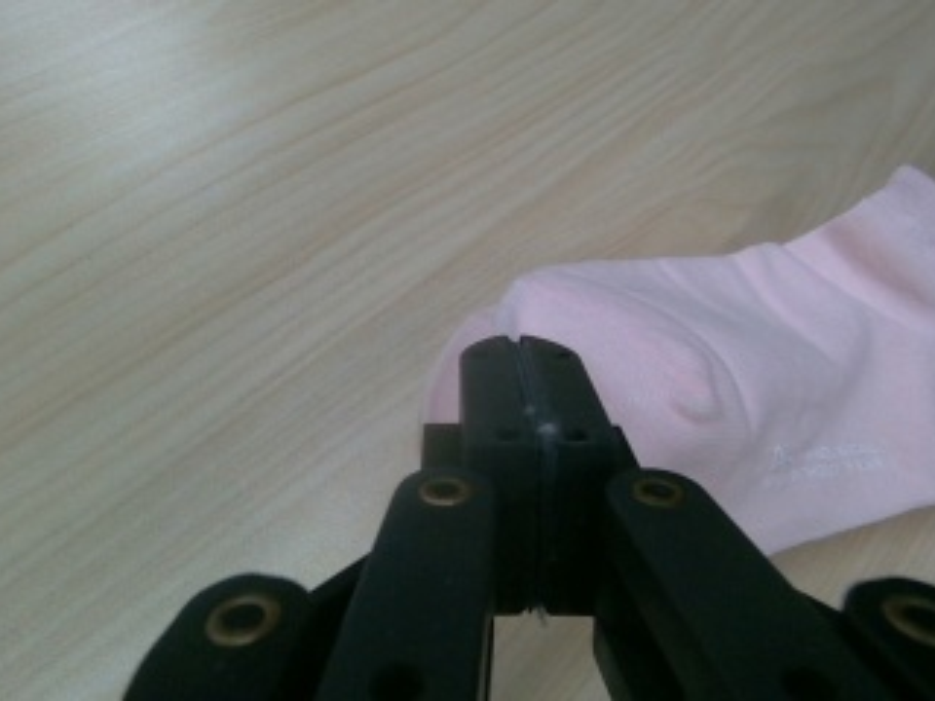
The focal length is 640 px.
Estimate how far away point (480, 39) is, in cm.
23.8
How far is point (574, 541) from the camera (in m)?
0.079
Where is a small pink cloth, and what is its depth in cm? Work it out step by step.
Position in the image: (828, 372)
Opposite edges: (736, 255), (789, 545)
Span in pixels = √((789 - 736)² + (545 - 255)²) = 295 px
Actual span ≈ 8.0 cm
Depth = focal length · actual span / span in pixels = 640 · 8.0 / 295 = 17.4 cm
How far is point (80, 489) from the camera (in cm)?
14.8
